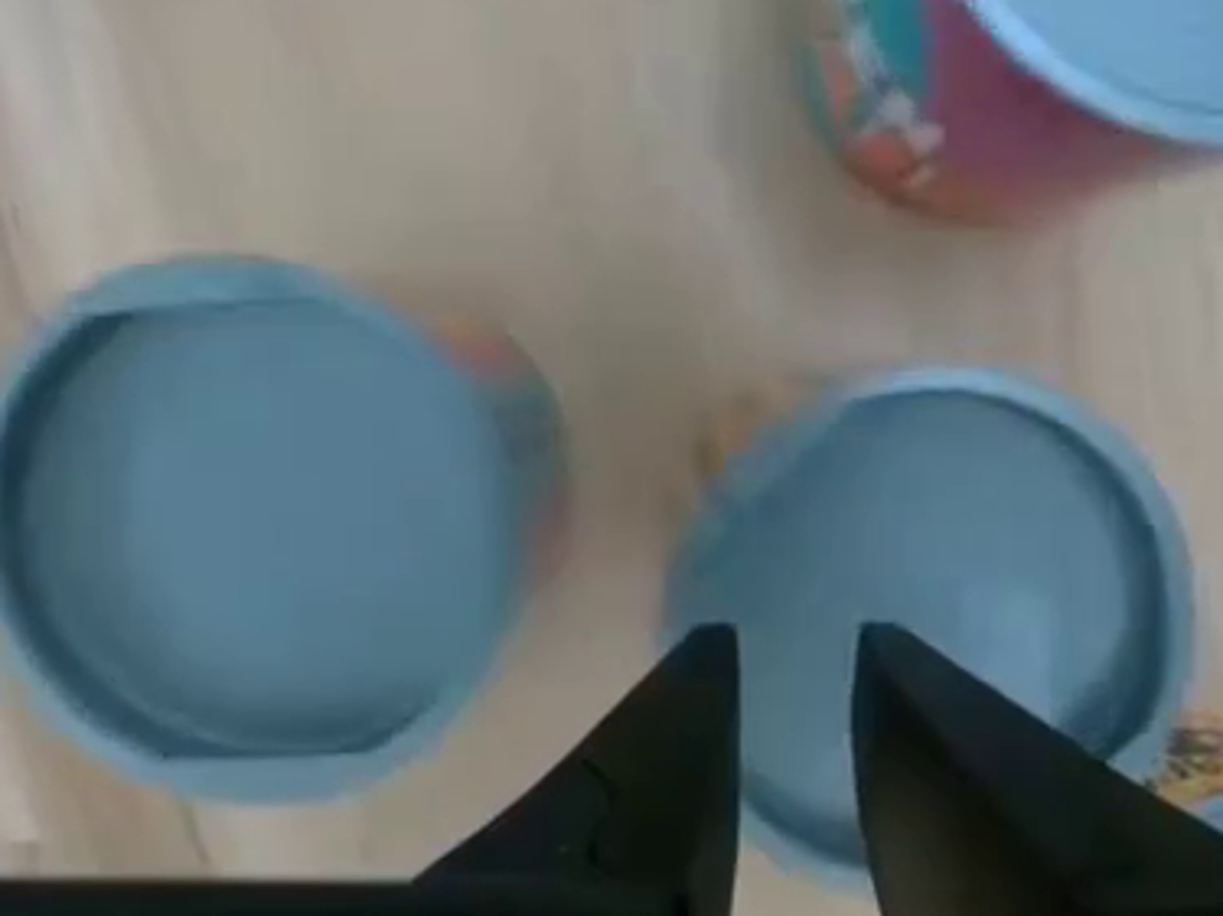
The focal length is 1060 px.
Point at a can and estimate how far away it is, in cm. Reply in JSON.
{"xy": [262, 529], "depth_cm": 13.8}
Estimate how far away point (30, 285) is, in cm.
22.7
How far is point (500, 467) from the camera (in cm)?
14.0
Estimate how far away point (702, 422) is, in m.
0.190
